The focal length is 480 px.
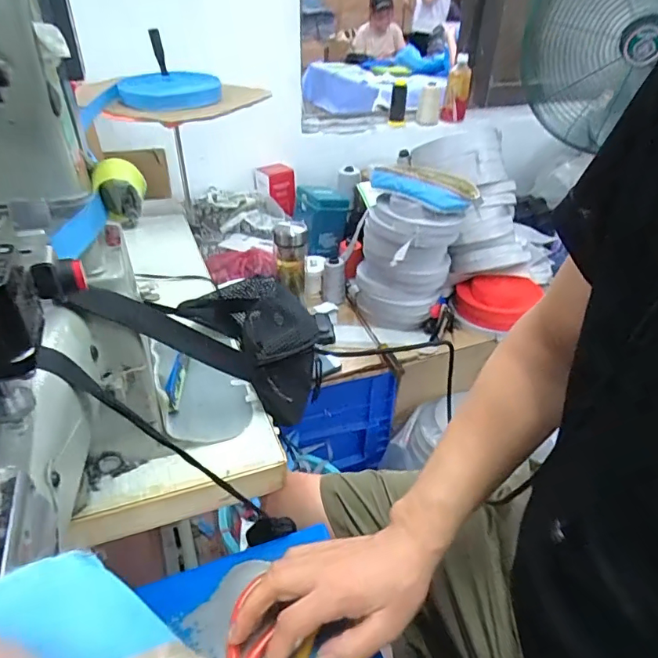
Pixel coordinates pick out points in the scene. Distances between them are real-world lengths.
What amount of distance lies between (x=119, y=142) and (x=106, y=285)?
959 mm

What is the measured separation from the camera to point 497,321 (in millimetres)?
1037

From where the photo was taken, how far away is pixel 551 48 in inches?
45.55

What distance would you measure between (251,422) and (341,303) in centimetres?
69.1

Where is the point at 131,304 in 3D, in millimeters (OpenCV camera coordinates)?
(-159, -20, 389)

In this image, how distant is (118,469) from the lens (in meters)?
0.434

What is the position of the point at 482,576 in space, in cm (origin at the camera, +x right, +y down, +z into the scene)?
(15.2, 24.6, 47.9)

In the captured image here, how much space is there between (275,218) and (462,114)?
783 millimetres

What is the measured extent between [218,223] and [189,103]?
518mm

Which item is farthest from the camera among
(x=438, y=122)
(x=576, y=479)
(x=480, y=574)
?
(x=438, y=122)

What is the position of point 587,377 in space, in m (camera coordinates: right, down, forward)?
(0.182, 0.034, 0.340)

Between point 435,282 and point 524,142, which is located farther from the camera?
point 524,142

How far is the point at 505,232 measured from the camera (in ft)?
3.638

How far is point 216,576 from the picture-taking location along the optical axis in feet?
1.444

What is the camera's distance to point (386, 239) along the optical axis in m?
1.006

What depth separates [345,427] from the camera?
1.103m

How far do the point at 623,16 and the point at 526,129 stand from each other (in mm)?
614

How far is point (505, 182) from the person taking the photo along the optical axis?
110.6cm

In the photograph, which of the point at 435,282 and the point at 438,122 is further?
the point at 438,122

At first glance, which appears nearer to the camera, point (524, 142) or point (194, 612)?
point (194, 612)

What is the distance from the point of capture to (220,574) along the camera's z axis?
0.442 m

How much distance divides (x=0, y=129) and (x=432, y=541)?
0.442 m

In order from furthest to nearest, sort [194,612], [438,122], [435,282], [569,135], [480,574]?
[438,122]
[569,135]
[435,282]
[480,574]
[194,612]
